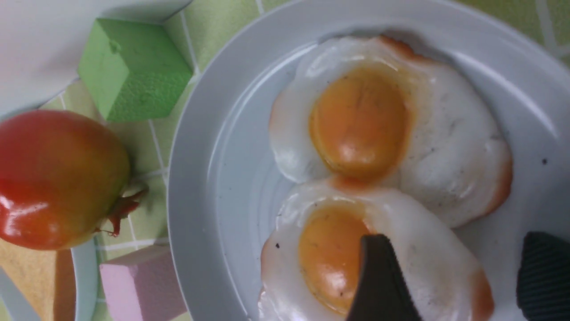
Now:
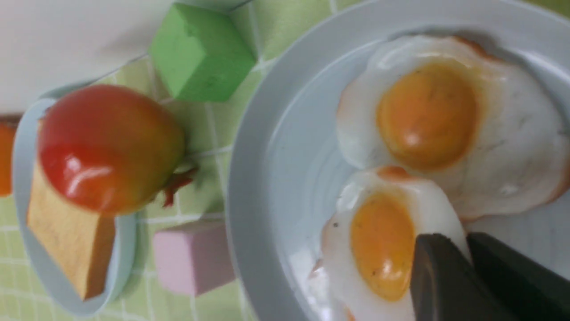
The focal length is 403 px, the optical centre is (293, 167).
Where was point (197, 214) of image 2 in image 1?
[151, 239]
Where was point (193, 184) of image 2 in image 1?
[144, 207]
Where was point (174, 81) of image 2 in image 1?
[103, 102]
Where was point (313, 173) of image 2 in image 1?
[256, 190]
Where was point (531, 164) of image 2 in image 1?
[467, 172]
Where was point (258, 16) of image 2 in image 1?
[189, 27]
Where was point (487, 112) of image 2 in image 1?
[417, 117]
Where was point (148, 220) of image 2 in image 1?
[106, 247]
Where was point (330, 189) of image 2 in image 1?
[274, 206]
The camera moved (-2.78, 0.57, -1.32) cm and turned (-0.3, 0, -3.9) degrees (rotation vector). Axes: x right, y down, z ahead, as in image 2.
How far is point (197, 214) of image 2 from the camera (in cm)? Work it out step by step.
In image 1: (151, 239)
Lens distortion: small
With the camera's turn undone = (151, 239) rotated by (0.3, 0, 3.9) degrees = (147, 227)
Shift in x = 147 − 197 = -50 px
Pixels from centre = 147 − 293 = -146 px
Depth = (focal length × move right − pixels from centre × move ahead) ÷ shift = (403 × (-2.78) − (-146) × (-1.32)) ÷ (-50) = (-1120.34 − 192.72) ÷ (-50) = -1313.06 ÷ (-50) = 26.3 cm
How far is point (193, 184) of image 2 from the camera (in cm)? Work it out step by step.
In image 1: (144, 207)
Lens distortion: small
With the camera's turn undone = (144, 207) rotated by (0.3, 0, 3.9) degrees = (142, 195)
Shift in x = 142 − 193 = -51 px
Pixels from centre = 142 − 293 = -151 px
Depth = (focal length × move right − pixels from centre × move ahead) ÷ shift = (403 × (-2.78) − (-151) × (-1.32)) ÷ (-51) = (-1120.34 − 199.32) ÷ (-51) = -1319.66 ÷ (-51) = 25.9 cm
